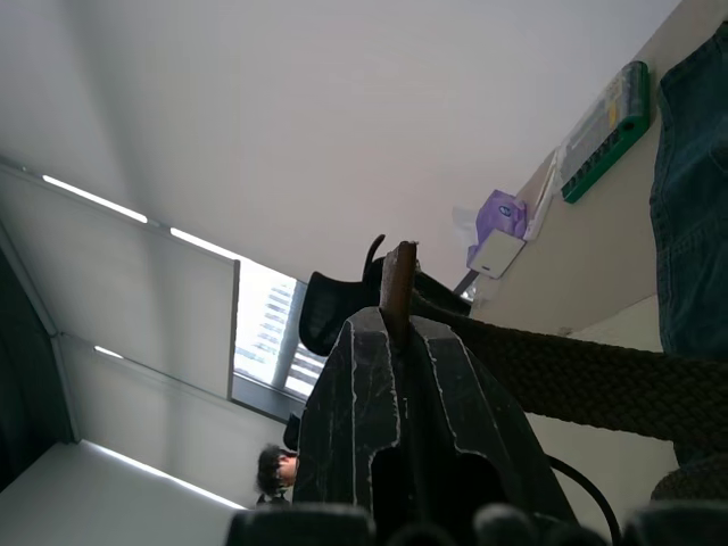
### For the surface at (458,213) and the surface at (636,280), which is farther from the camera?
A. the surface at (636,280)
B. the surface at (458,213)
B

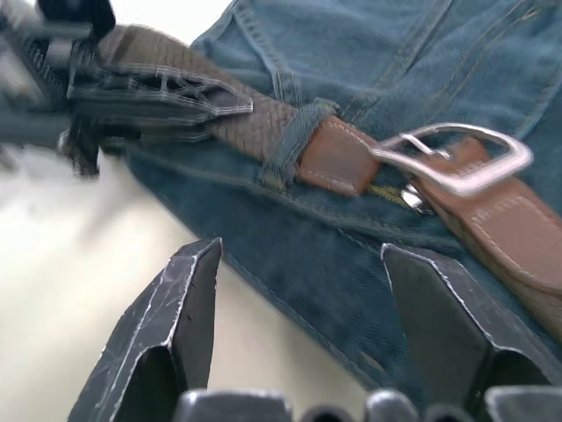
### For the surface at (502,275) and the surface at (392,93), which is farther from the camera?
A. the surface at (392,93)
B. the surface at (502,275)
A

